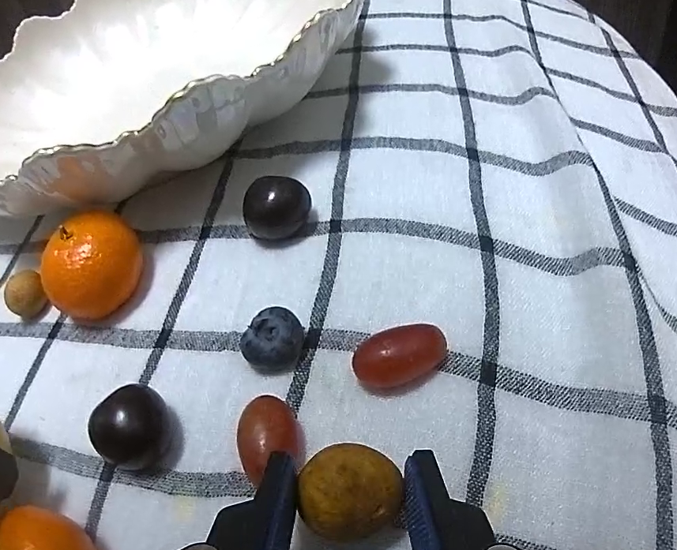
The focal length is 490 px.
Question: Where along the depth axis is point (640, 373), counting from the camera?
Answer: Depth: 12.2 cm.

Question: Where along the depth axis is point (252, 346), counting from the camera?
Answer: Depth: 16.0 cm.

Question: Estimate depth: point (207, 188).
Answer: Looks like 23.2 cm.

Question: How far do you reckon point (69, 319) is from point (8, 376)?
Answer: They're about 4.0 cm apart.

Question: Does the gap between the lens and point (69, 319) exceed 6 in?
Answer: Yes.

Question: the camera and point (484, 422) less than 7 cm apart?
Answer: No.

